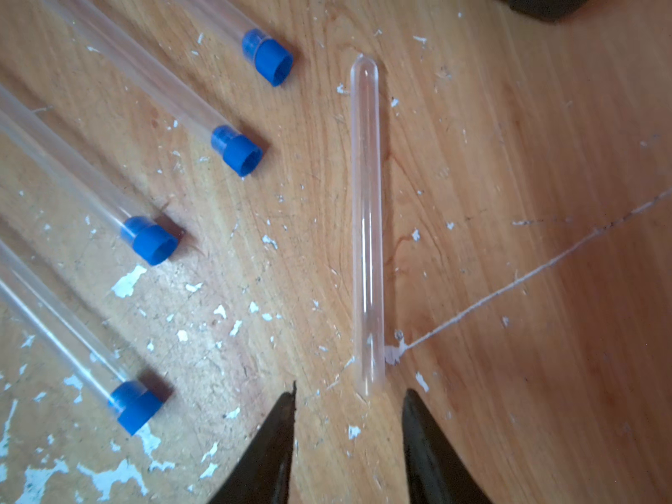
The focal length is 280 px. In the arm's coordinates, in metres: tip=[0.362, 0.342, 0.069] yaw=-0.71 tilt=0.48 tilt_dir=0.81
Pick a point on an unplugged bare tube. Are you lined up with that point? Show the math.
Unplugged bare tube: at (365, 119)
Spot straight below the gripper: (348, 350)
Error right in the picture ≈ 0.008 m
Error up in the picture ≈ 0.112 m
Picture right, in the arm's axes = (cos(yaw), sin(yaw)) = (cos(-0.71), sin(-0.71)) = (0.758, -0.652)
Picture up, in the arm's axes = (-sin(yaw), cos(yaw)) = (0.652, 0.758)
Move = error right × picture right + error up × picture up = 0.008 × (0.758, -0.652) + 0.112 × (0.652, 0.758) = (0.079, 0.080) m
Goal = tip + move = (0.362, 0.342) + (0.079, 0.080) = (0.441, 0.422) m
Distance to move = √(0.079² + 0.080²) = 0.112 m
Lined up (within 0.02 m)? 0.112 ≥ 0.02, so no
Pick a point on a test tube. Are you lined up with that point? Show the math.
Test tube: at (104, 368)
Spot straight below the gripper: (348, 350)
Error right in the picture ≈ -0.128 m
Error up in the picture ≈ -0.010 m
Picture right, in the arm's axes = (cos(yaw), sin(yaw)) = (cos(-0.71), sin(-0.71)) = (0.758, -0.652)
Picture up, in the arm's axes = (-sin(yaw), cos(yaw)) = (0.652, 0.758)
Move = error right × picture right + error up × picture up = -0.128 × (0.758, -0.652) + (-0.010) × (0.652, 0.758) = (-0.104, 0.076) m
Goal = tip + move = (0.362, 0.342) + (-0.104, 0.076) = (0.258, 0.418) m
Distance to move = √((-0.104)² + 0.076²) = 0.129 m
Lined up (within 0.02 m)? 0.129 ≥ 0.02, so no
